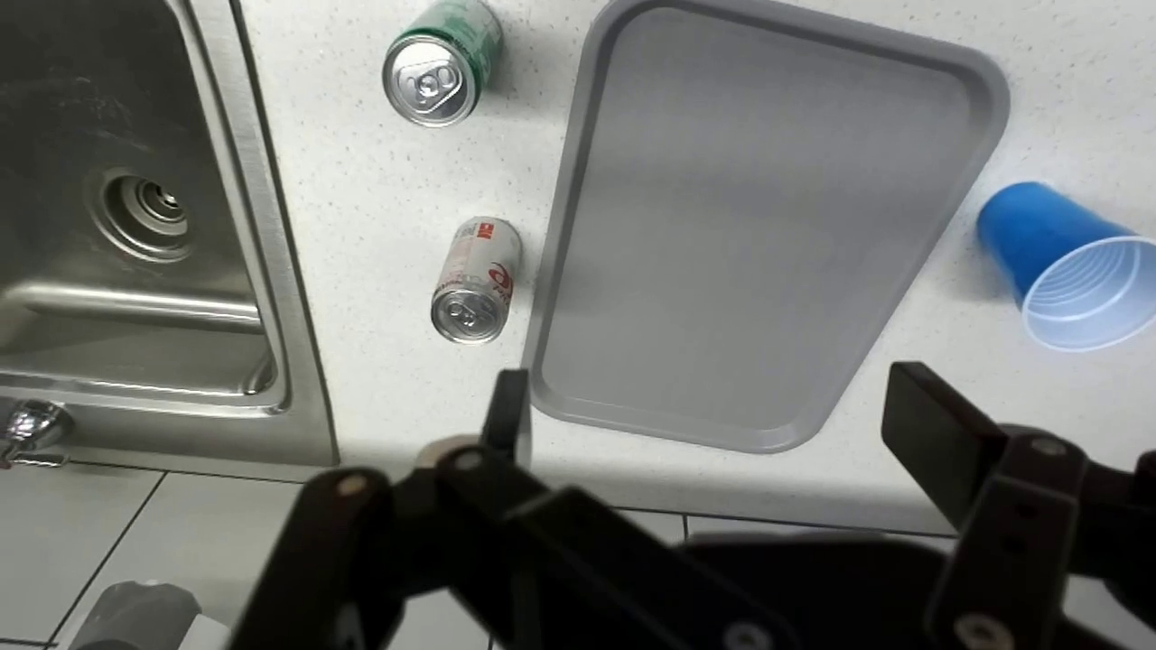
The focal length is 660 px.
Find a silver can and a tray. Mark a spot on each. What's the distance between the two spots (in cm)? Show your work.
Silver can: at (480, 272), depth ≈ 48.0 cm
Tray: at (767, 208), depth ≈ 52.8 cm
Gap in the image plane ≈ 22.9 cm
Depth gap = 52.8 - 48.0 = 4.8 cm
Distance = √(gap in the image plane² + depth gap²) = √(22.9² + 4.8²) = 23.4 cm
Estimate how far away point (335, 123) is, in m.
0.503
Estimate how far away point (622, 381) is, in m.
0.648
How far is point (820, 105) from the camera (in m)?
0.477
